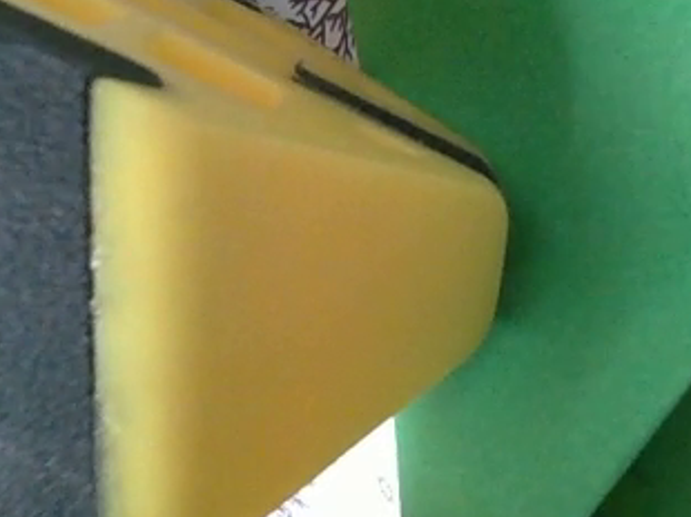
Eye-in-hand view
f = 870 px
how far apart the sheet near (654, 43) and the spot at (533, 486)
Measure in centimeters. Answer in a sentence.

The direct distance between the sheet near (654, 43) and the spot at (533, 486) works out to 4.0 cm.

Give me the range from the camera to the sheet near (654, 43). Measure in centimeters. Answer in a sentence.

From the lens, the sheet near (654, 43) is about 7.0 cm away.

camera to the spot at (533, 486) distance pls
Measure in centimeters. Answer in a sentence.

Along the camera's viewing axis, the spot at (533, 486) is 7.7 cm out.

